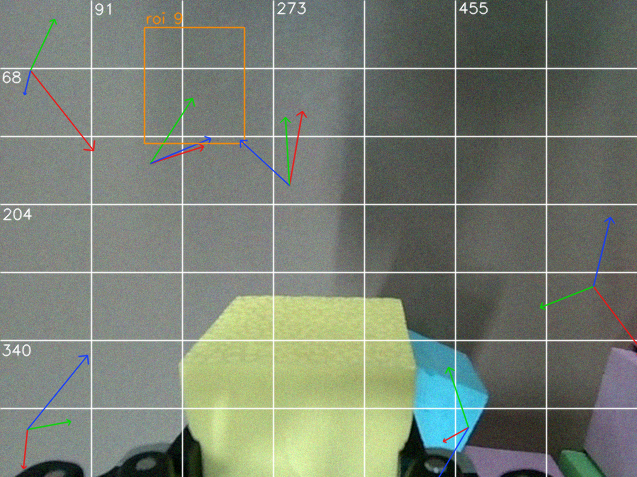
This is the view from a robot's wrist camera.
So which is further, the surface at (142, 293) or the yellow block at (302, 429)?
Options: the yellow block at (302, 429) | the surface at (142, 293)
the surface at (142, 293)
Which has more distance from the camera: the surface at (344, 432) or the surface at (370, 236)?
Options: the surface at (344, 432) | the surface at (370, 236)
the surface at (370, 236)
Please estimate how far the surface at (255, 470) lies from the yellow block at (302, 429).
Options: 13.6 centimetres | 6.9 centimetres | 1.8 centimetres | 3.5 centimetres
1.8 centimetres
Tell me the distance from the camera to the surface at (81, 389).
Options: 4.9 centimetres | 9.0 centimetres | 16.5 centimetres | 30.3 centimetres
30.3 centimetres
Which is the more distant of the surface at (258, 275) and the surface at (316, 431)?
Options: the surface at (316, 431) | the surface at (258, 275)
the surface at (258, 275)
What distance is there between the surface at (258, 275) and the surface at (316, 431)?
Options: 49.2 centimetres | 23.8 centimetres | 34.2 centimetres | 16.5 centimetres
16.5 centimetres
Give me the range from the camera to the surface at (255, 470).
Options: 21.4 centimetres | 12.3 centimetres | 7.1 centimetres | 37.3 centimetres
12.3 centimetres
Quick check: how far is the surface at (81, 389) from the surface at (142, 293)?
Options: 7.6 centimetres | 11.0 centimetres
7.6 centimetres
